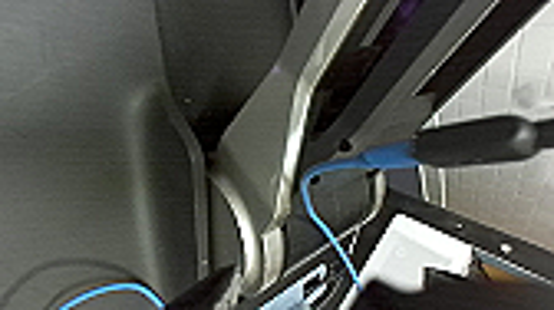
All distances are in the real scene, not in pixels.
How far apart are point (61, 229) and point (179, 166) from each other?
0.09m

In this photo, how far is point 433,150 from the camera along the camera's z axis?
3.42 inches

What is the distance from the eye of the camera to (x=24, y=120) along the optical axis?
17.9cm

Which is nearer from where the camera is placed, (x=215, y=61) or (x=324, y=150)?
(x=324, y=150)

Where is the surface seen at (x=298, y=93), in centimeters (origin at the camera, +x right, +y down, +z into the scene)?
(1.6, -4.2, 18.0)

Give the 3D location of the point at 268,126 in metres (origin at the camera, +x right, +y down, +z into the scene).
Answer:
(-0.003, -0.024, 0.195)

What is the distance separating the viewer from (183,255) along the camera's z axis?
0.25 metres

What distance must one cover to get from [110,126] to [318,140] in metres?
0.15

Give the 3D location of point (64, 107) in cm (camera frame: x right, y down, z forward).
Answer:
(-13.5, -3.6, 19.1)

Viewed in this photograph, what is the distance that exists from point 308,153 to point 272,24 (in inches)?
8.07

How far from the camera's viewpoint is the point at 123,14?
204mm

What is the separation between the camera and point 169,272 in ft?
0.84

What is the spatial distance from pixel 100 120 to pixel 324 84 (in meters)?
0.15

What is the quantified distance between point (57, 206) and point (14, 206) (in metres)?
0.02

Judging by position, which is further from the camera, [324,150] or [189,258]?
[189,258]

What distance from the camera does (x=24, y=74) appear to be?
17.5 centimetres

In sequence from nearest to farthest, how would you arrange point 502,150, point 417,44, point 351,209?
1. point 502,150
2. point 417,44
3. point 351,209

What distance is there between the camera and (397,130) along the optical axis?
206 millimetres

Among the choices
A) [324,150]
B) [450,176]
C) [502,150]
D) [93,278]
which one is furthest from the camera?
[450,176]

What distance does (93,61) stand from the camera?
0.20 meters

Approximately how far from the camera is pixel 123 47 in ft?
0.68

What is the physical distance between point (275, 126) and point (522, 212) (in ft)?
5.69

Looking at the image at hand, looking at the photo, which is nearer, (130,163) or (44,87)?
(44,87)
